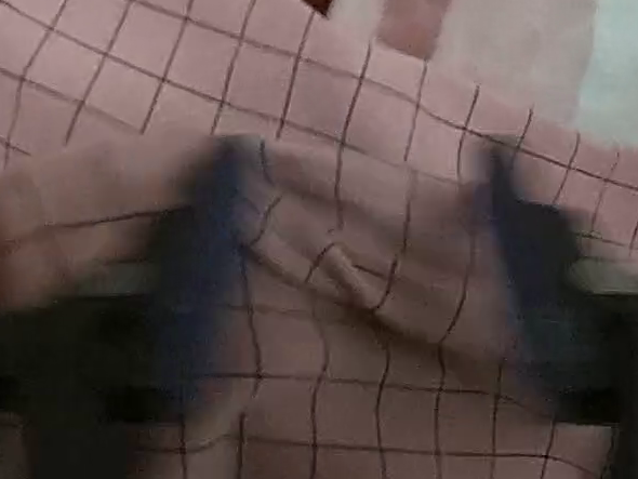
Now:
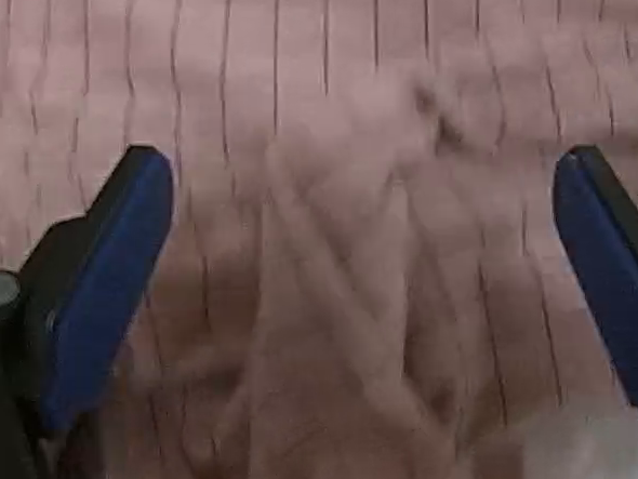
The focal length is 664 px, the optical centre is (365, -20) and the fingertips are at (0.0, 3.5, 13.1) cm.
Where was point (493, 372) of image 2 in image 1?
out of view
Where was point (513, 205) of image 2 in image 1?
[310, 350]
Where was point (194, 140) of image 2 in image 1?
out of view
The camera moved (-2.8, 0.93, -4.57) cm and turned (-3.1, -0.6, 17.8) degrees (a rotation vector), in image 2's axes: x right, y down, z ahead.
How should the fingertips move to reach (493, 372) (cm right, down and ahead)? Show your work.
Same point in image 1: out of view, so can't triangulate
Depth by eye ≈ 15.9 cm
Right of the camera ≈ 3.6 cm
Down from the camera ≈ 10.9 cm
Offset = (right, down, depth) - fingertips = (3.6, 10.9, 15.9) - (0.0, 3.5, 13.1) = (3.6, 7.4, 2.8) cm
Between the fingers? no
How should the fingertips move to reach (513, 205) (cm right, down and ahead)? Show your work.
Same point in image 1: (310, 350)
Lens distortion: too large to triangulate
Depth by eye ≈ 18.5 cm
Right of the camera ≈ 4.4 cm
Down from the camera ≈ 6.7 cm
Offset = (right, down, depth) - fingertips = (4.4, 6.7, 18.5) - (0.0, 3.5, 13.1) = (4.4, 3.2, 5.4) cm
Between the fingers? no
